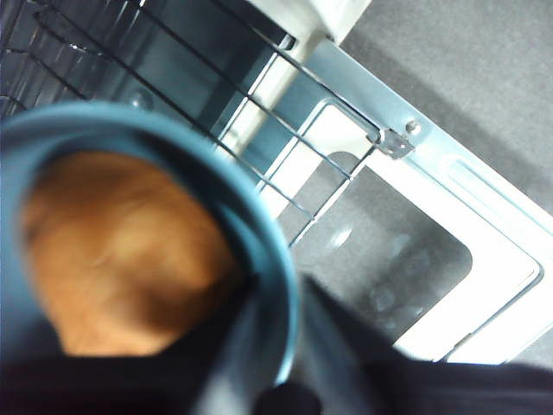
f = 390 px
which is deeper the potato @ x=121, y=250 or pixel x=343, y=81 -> pixel x=343, y=81
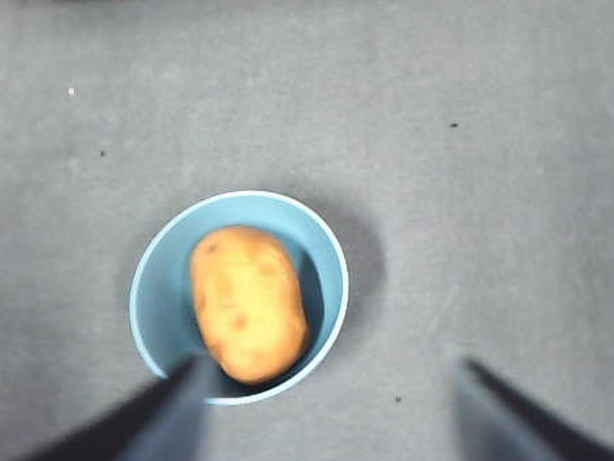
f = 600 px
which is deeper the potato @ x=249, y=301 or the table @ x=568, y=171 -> the table
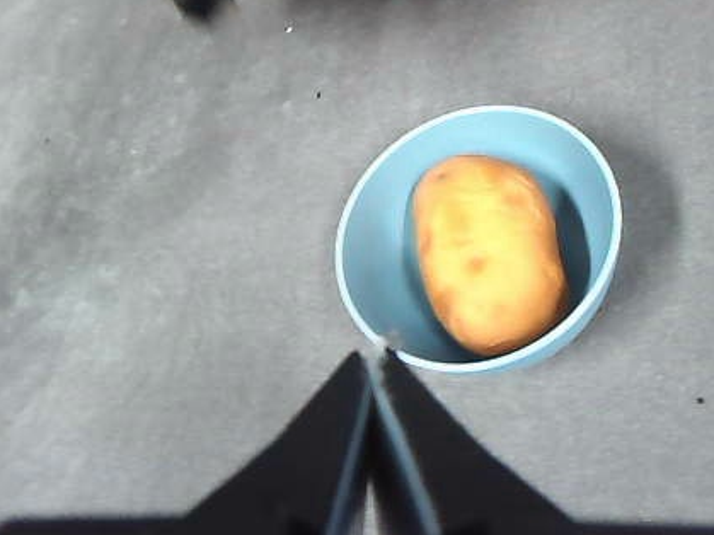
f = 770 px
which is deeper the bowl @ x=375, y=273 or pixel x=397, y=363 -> the bowl @ x=375, y=273
